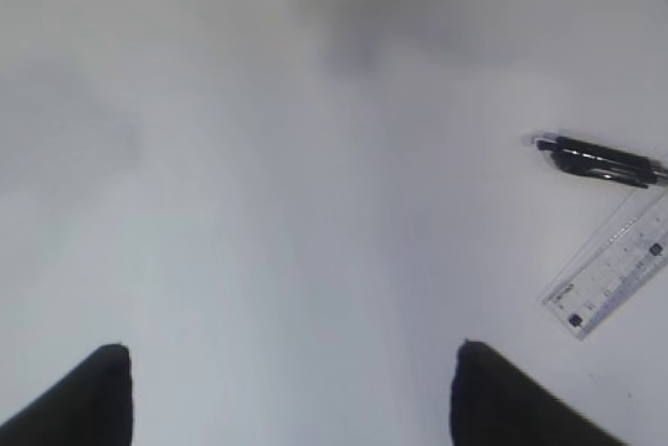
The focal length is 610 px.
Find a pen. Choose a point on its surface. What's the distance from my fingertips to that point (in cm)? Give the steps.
Where the fingertips would meet: pixel (292, 387), depth ≈ 12.0 cm
Pen: pixel (596, 160), depth ≈ 29.1 cm
Ahead = object depth - fingertip depth = 29.1 - 12.0 = 17.1 cm
Right of the fingertips ≈ 14.7 cm
Down from the fingertips ≈ -6.2 cm
Total distance = √(ahead² + right² + down²) = √(17.1² + 14.7² + (-6.2)²) = 23.4 cm
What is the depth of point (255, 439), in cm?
31.0
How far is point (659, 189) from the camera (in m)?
0.30
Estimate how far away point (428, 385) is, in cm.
30.8
